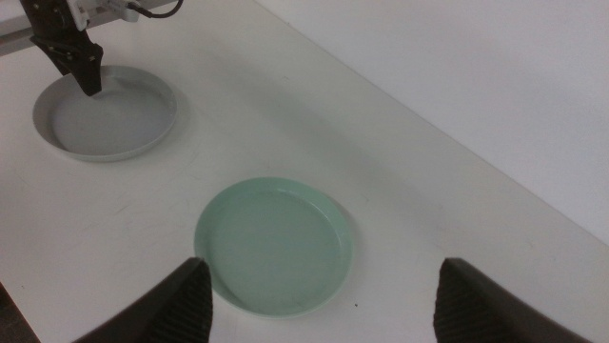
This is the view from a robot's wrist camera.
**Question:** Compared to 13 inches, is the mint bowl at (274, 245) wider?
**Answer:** No.

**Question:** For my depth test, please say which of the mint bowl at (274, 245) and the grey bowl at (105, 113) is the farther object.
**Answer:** The grey bowl.

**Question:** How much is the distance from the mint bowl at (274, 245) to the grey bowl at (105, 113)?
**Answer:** 12.6 inches.

